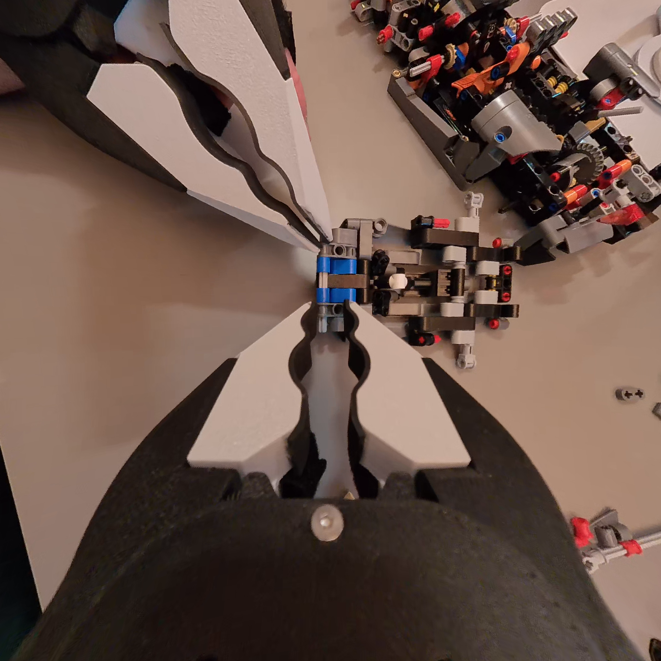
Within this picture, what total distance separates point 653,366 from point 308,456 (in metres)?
0.230

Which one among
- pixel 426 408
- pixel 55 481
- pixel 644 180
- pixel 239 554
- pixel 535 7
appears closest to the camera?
pixel 239 554

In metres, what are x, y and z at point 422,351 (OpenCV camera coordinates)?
(0.058, 0.013, 0.174)

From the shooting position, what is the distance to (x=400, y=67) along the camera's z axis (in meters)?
0.220

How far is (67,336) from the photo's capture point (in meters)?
0.162

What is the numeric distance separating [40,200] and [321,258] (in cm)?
18.8

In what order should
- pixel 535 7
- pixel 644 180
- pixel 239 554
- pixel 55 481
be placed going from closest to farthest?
1. pixel 239 554
2. pixel 55 481
3. pixel 644 180
4. pixel 535 7

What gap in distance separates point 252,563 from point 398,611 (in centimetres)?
2.3

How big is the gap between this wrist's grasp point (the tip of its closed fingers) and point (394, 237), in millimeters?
60

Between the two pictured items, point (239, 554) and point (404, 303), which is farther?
point (404, 303)

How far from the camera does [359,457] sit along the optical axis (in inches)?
3.01

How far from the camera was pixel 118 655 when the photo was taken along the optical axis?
0.119 feet

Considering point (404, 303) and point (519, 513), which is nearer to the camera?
point (519, 513)

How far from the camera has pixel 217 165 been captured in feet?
0.378

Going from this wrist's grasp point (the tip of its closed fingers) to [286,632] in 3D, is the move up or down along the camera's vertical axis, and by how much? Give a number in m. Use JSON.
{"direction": "down", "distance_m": 0.056}

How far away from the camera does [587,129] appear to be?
17.8 centimetres

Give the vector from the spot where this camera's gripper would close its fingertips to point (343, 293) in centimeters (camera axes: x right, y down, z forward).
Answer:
(0.7, -0.6, 0.3)

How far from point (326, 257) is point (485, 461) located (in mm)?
119

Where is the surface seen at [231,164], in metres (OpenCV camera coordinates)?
(-0.042, -0.071, 0.118)

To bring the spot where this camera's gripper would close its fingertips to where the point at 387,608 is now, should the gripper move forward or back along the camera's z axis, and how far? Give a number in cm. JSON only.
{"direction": "back", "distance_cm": 11.2}

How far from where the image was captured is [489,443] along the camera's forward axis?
0.222 ft

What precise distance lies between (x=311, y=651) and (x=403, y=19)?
0.312 m

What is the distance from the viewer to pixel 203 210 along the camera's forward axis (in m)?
0.184

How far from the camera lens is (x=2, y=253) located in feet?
0.555

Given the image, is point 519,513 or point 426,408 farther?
point 426,408

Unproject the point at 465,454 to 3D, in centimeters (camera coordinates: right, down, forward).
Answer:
(3.2, 2.9, 6.5)

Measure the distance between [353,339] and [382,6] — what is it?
273 millimetres
